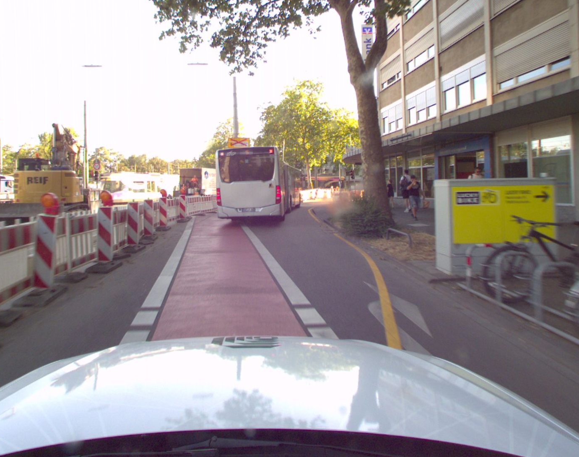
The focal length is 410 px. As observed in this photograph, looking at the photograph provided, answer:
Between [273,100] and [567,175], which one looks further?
[273,100]

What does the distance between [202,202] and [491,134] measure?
13947 millimetres

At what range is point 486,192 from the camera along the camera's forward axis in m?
6.93

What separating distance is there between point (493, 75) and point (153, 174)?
122ft

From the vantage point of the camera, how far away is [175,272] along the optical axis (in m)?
7.25

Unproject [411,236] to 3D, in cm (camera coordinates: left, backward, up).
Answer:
(-311, -1125, -17)

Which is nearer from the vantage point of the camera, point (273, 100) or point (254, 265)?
point (254, 265)

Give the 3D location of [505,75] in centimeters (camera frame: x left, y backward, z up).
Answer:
(-750, -1496, 541)

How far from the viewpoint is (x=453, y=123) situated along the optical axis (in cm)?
1396

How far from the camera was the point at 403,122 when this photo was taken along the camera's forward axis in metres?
22.9

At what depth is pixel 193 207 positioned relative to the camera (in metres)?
20.5

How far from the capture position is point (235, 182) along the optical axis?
1501cm

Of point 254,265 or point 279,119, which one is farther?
point 279,119

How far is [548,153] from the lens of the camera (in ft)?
45.3

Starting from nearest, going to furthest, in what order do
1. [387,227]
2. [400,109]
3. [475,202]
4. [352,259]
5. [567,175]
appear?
[475,202], [352,259], [387,227], [567,175], [400,109]

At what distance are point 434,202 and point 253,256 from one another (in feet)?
12.7

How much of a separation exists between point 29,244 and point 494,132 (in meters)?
15.6

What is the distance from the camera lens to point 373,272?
7.50 metres

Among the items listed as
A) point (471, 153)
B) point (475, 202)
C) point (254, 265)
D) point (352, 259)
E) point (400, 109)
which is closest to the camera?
point (475, 202)

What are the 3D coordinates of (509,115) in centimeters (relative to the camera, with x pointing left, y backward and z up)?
(-623, -1235, 327)

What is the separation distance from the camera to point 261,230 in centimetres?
1444

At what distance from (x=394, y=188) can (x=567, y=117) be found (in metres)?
10.4

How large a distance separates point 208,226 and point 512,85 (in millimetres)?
11926
